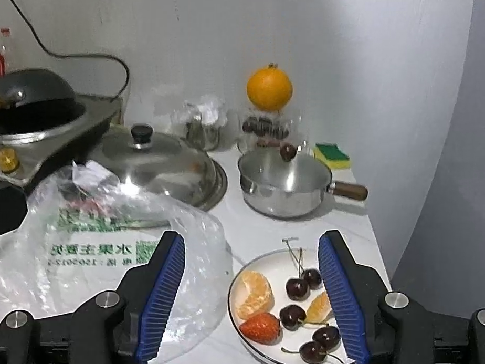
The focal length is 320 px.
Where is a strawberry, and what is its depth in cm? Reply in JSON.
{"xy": [260, 326], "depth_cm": 29.4}
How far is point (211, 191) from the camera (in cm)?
58.5
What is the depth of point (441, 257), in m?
0.527
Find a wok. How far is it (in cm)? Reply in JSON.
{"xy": [33, 87], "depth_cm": 62.2}
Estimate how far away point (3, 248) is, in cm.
34.2
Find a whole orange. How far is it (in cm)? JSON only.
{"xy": [269, 89], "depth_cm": 63.4}
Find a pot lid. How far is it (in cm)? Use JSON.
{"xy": [156, 166], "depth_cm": 54.3}
